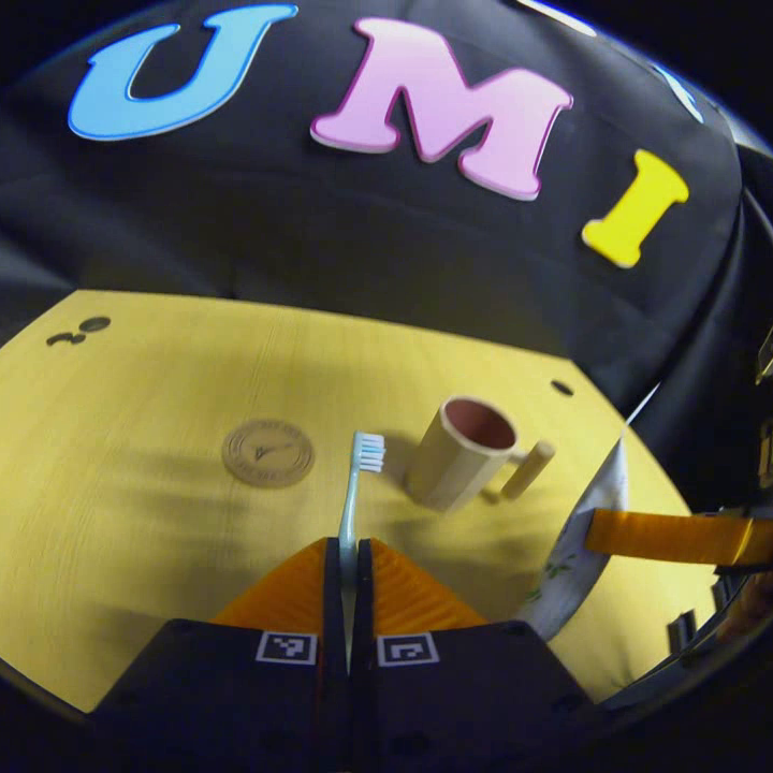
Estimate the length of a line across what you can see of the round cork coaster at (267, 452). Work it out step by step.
True size: about 9.5 cm
Edges: (221, 453), (314, 453)
Apparent size = 314 - 221 = 93 px
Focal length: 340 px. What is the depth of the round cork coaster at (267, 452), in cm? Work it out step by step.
Distance = focal length * true size / apparent size = 340 * 9.5 / 93 = 34.7 cm
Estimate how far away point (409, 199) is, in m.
0.424
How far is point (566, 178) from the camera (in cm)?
36.9
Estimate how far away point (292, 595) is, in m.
0.089
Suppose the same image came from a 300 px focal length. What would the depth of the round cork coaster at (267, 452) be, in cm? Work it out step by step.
Distance = focal length * true size / apparent size = 300 * 9.5 / 93 = 30.6 cm
